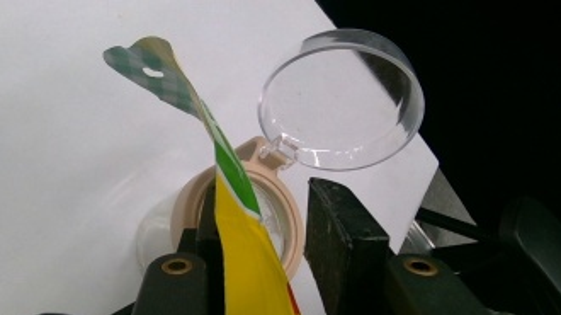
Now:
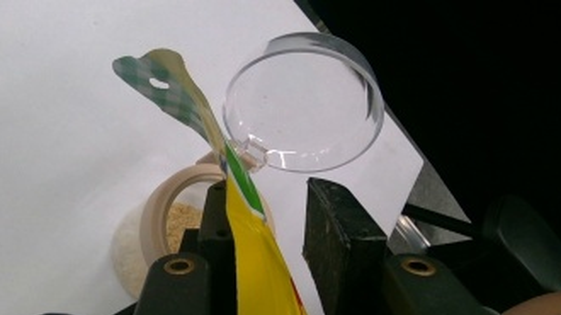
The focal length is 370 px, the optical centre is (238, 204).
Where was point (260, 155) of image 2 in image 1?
[291, 153]
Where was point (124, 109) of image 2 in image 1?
[148, 105]
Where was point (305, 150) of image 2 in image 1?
[338, 148]
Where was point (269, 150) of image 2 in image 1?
[302, 148]
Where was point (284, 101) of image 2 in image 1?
[318, 98]
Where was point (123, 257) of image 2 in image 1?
[145, 252]
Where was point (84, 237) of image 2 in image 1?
[108, 231]
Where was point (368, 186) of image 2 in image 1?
[383, 186]
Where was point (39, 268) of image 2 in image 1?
[65, 261]
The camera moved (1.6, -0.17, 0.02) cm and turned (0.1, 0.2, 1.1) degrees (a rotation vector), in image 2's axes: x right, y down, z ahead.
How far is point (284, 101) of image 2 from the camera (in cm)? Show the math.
Match in image 1: (318, 98)
Lens distortion: small
Corrected for the turn = (318, 98) rotated by (-0.1, -0.2, -1.1) degrees = (315, 97)
Parallax in x = 315 - 284 = 31 px
Pixels from centre = 315 - 238 = 77 px
Depth = (focal length × move right - pixels from centre × move ahead) / parallax = (370 × 1.6 - 77 × 0.02) / 31 = (592 - 1.54) / 31 = 590.46 / 31 = 19.0 cm
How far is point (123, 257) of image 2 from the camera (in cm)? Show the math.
Match in image 1: (145, 252)
Lens distortion: small
Corrected for the turn = (145, 252) rotated by (-0.1, -0.2, -1.1) degrees = (145, 254)
Parallax in x = 145 - 123 = 22 px
Pixels from centre = 145 - 238 = -93 px
Depth = (focal length × move right - pixels from centre × move ahead) / parallax = (370 × 1.6 - (-93) × 0.02) / 22 = (592 - (-1.86)) / 22 = 593.86 / 22 = 27.0 cm
